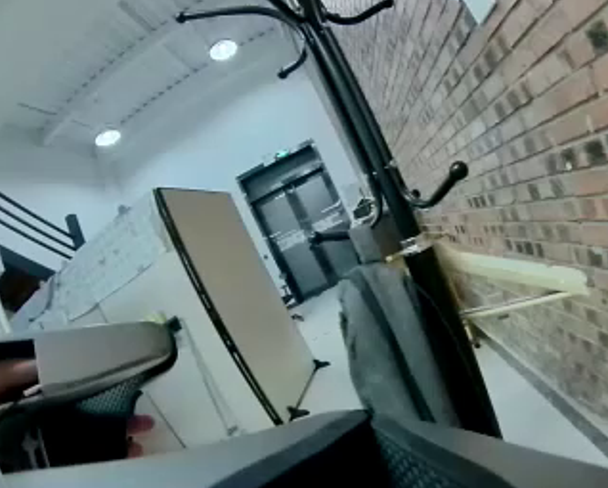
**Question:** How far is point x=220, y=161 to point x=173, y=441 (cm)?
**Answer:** Roughly 467.9 cm in a straight line.

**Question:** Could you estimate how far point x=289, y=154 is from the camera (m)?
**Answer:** Maybe 5.241 m.

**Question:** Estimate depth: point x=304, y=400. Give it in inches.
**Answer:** It's about 73.5 in away.

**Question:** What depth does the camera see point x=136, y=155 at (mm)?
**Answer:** Roughly 5845 mm.

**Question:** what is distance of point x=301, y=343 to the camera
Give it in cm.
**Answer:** I'd estimate 227.7 cm.

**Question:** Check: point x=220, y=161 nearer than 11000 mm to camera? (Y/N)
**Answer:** Y

